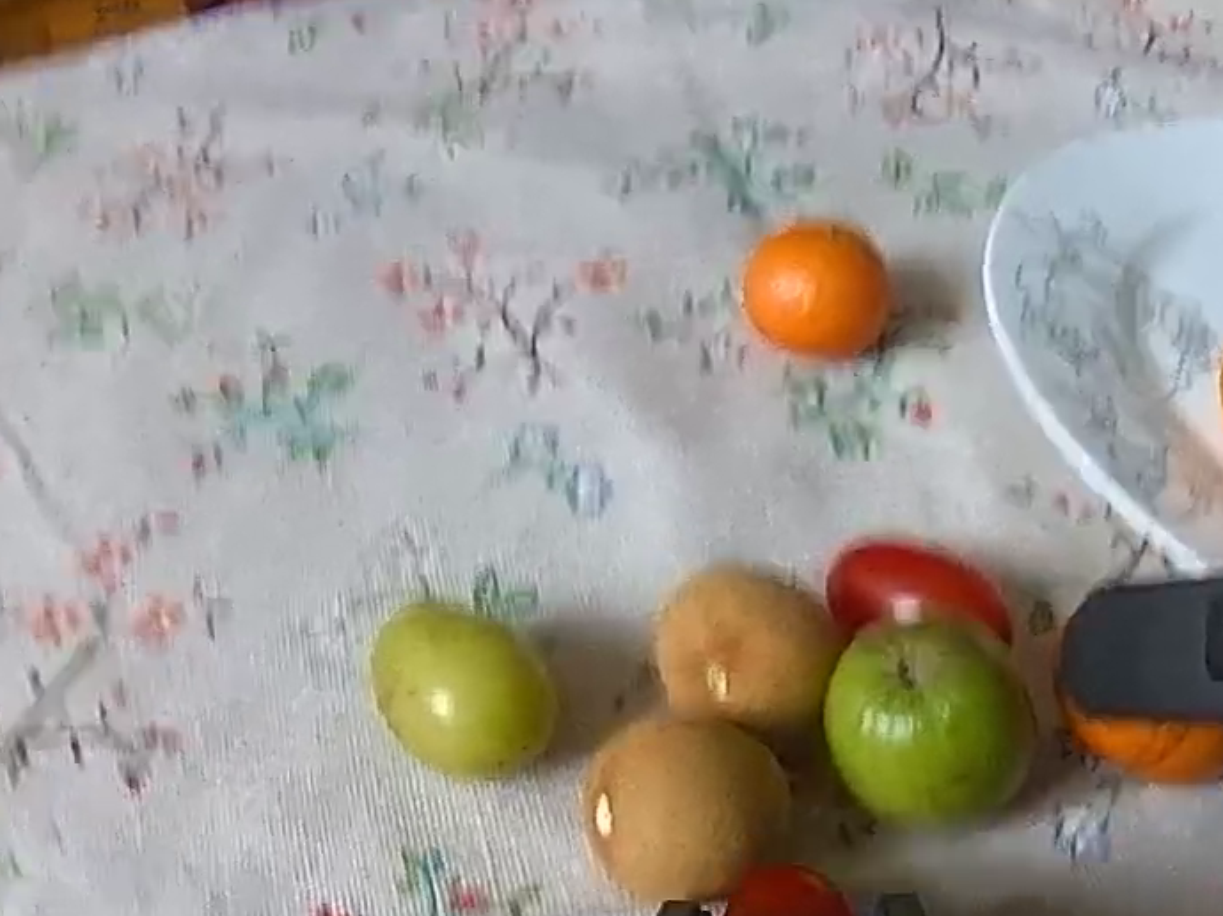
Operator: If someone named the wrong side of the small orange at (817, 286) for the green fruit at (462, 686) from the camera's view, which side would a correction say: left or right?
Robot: left
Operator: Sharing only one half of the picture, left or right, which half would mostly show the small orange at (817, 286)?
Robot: right
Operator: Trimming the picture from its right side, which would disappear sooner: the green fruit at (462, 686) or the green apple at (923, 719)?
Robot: the green apple
